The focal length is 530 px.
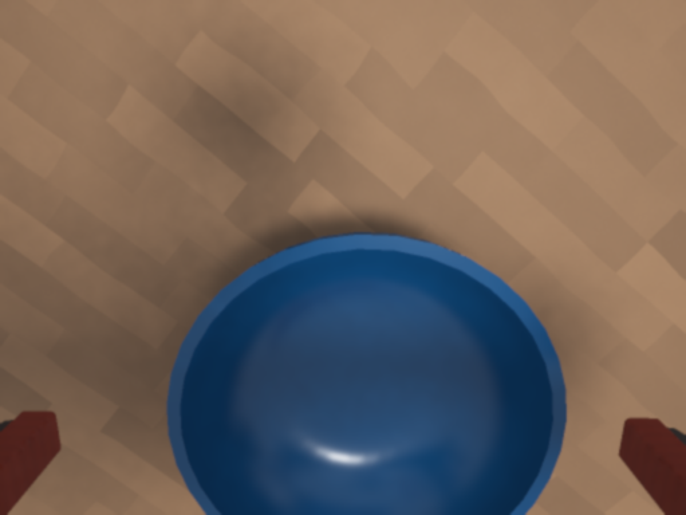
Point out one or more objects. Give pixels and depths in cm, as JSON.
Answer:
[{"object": "bowl", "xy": [366, 386], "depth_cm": 14.2}]

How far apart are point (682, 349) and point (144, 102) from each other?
0.506 feet

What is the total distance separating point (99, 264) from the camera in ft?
0.451

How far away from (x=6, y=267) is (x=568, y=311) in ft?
0.490

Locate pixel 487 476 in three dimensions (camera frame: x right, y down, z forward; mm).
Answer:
(37, 56, 135)

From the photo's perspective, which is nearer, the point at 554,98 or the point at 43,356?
the point at 554,98

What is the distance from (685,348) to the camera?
0.143 metres

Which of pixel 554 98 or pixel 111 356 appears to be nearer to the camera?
pixel 554 98

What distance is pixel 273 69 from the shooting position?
12.4 cm

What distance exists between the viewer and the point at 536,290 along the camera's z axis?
0.138 metres

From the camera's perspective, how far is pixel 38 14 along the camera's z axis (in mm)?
121

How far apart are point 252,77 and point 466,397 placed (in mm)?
98

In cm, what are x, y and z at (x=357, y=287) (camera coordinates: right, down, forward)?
(0.4, 0.8, 13.4)

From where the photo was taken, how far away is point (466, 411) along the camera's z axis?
0.141m

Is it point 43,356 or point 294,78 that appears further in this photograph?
point 43,356

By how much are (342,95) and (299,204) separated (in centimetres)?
2.8

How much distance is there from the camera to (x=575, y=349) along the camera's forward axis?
0.470ft

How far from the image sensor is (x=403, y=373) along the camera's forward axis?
141 millimetres
